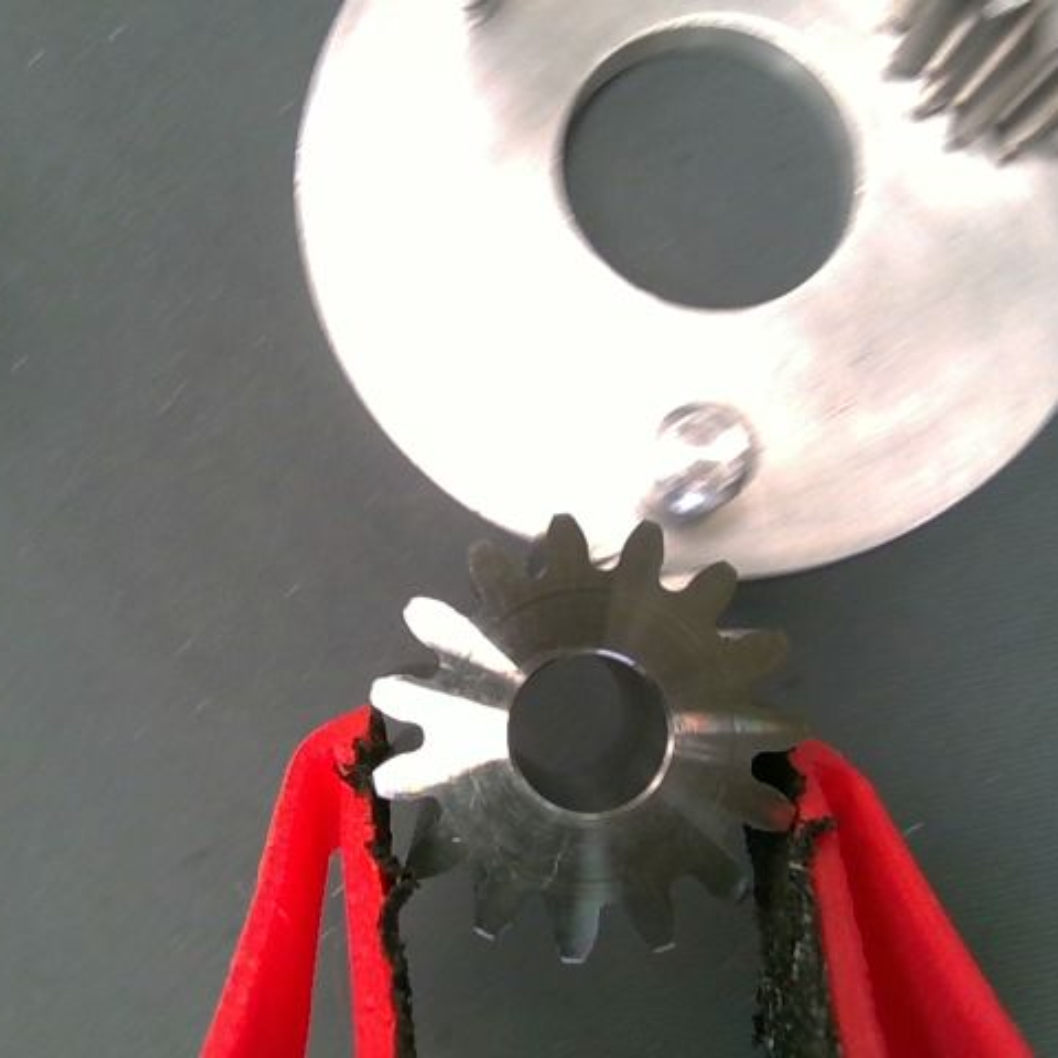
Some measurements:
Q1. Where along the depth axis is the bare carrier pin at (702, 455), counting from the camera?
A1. About 0.13 metres from the camera.

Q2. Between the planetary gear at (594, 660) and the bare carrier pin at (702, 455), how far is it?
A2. My estimate is 0.06 metres.

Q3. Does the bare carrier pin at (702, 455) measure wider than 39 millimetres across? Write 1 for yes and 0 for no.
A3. 0

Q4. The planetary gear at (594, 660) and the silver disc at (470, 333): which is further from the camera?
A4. My answer is the silver disc.

